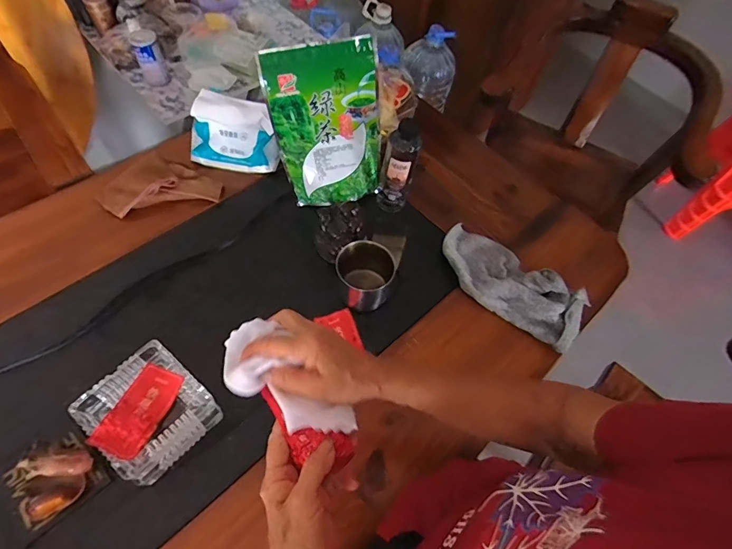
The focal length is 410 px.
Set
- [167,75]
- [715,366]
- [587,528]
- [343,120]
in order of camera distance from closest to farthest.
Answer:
[587,528] < [343,120] < [167,75] < [715,366]

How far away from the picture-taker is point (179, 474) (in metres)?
0.52

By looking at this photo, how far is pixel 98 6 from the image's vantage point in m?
1.13

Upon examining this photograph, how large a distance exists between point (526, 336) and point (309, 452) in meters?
0.41

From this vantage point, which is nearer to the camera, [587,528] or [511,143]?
[587,528]

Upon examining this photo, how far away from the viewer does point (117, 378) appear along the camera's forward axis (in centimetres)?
51.8

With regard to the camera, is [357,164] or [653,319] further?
[653,319]

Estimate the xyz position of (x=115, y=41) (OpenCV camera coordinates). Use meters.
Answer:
(-0.694, -0.645, 1.133)

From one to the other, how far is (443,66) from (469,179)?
994 millimetres

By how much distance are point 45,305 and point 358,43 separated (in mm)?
612

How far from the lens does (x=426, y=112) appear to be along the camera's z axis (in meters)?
0.84

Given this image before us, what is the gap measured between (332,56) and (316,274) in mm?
332

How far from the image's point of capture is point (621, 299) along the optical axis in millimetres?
1648

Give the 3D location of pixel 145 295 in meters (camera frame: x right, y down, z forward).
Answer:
(-0.347, 0.033, 0.646)

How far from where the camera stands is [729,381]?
1.55 m

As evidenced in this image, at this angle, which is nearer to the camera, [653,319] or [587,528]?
[587,528]

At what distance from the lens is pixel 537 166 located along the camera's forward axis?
4.529ft

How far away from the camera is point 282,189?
744 mm

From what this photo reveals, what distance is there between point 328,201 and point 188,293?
28.0 centimetres

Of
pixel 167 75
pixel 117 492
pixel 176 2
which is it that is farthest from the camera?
pixel 176 2

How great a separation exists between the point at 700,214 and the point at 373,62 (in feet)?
5.33

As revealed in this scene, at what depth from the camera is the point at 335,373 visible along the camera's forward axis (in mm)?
361

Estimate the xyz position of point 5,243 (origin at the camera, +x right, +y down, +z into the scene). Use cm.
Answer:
(-58.0, -5.0, 65.9)
